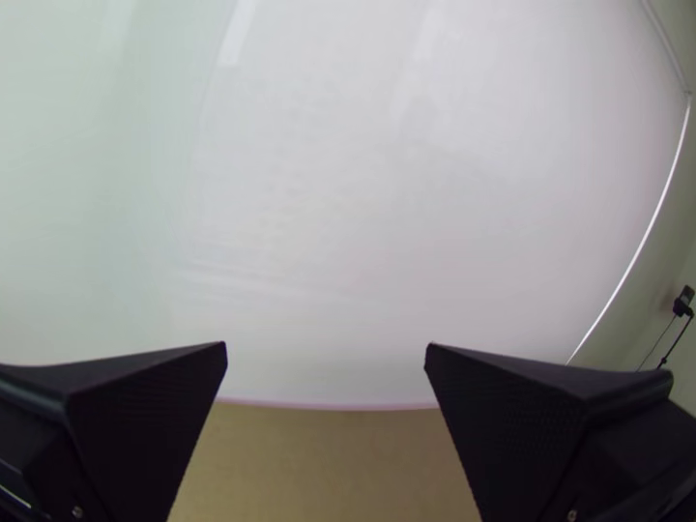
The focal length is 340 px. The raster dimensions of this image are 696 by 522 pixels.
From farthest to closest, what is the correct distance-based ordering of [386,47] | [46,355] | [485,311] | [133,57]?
[485,311] > [46,355] > [386,47] > [133,57]

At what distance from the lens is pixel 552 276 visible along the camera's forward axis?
2.251 feet

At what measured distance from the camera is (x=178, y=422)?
6.8 centimetres

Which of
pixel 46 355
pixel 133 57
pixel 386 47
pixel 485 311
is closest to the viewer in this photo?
pixel 133 57

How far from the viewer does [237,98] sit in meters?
0.336

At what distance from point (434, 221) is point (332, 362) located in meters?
0.313

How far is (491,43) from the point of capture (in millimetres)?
361

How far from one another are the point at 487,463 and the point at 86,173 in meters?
0.474

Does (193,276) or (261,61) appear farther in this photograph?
(193,276)

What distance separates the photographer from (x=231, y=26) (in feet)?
0.938

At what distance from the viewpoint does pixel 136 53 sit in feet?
0.870

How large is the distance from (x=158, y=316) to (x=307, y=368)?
0.286 metres

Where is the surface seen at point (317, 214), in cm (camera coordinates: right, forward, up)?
(-4.1, 44.7, 6.3)

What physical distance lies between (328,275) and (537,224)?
420 millimetres

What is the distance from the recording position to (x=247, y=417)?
560 millimetres

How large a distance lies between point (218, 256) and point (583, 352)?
1263 millimetres

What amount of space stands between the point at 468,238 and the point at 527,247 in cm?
16.8

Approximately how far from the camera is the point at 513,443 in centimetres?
5.9

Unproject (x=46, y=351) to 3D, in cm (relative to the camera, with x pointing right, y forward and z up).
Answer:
(-56.2, 41.8, -17.1)

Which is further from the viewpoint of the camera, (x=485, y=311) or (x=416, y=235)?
(x=485, y=311)

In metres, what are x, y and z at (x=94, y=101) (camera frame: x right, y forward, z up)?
(-0.295, 0.275, 0.192)

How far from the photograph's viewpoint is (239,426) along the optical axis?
1.746 feet

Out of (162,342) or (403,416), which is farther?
(403,416)
